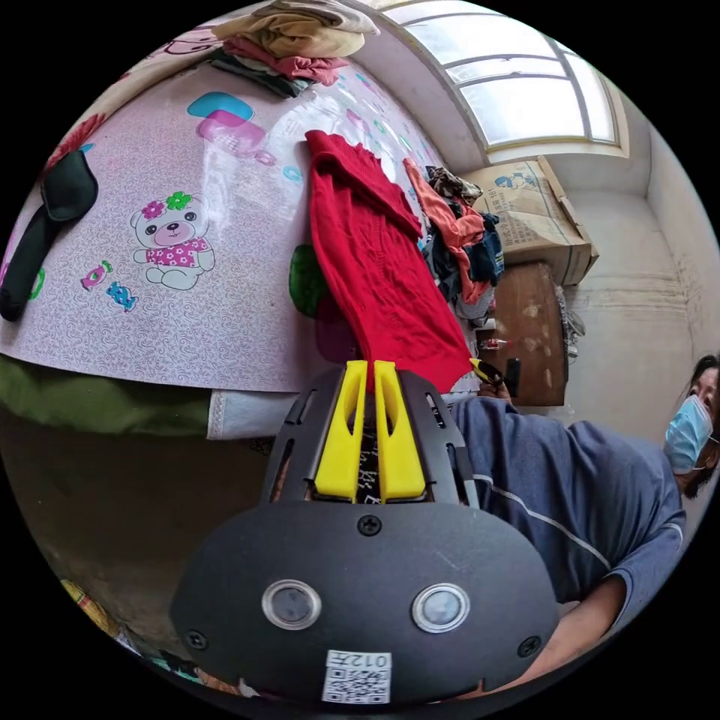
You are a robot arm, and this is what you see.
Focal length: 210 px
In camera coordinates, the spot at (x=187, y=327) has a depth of 19.1cm.
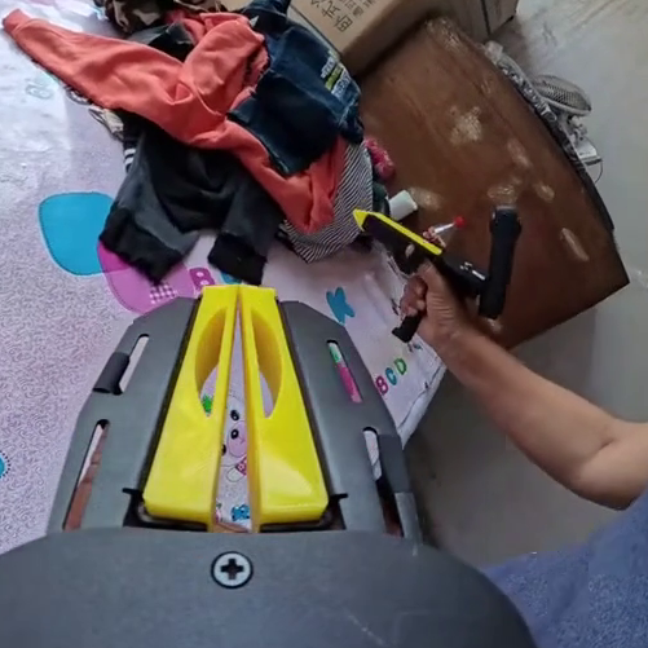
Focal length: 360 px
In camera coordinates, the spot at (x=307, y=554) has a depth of 5.4cm.
